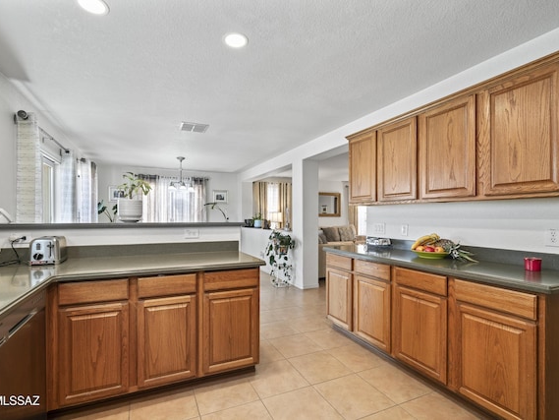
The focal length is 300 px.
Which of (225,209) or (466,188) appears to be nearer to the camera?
(466,188)

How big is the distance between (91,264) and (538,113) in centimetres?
301

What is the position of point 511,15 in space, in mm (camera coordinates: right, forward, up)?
(1372, 1814, 1154)

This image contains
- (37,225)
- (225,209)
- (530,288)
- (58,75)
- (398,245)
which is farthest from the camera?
(225,209)

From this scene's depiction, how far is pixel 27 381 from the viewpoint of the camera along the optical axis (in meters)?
1.41

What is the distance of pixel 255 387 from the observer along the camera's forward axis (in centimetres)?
215

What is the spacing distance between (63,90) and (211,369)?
2.85 metres

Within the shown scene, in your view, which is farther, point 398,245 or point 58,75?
point 398,245

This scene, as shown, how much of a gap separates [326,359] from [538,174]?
2034 millimetres

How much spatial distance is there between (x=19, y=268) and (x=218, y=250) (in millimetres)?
1395

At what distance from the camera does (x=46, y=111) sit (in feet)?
10.8

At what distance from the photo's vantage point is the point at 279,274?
5649 millimetres

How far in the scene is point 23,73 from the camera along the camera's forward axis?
95.0 inches

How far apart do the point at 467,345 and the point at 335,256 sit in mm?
1424

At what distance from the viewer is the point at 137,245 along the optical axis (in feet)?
7.82

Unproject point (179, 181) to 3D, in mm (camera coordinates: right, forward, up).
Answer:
(-2574, 7494, 729)

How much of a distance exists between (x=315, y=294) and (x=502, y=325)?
308 centimetres

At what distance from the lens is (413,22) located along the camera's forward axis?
6.09ft

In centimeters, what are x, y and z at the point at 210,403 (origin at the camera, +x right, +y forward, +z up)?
(-46, 194, -128)

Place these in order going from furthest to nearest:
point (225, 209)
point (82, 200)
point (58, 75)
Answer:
point (225, 209), point (82, 200), point (58, 75)

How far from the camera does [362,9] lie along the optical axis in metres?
1.74

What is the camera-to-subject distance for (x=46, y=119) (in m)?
3.51
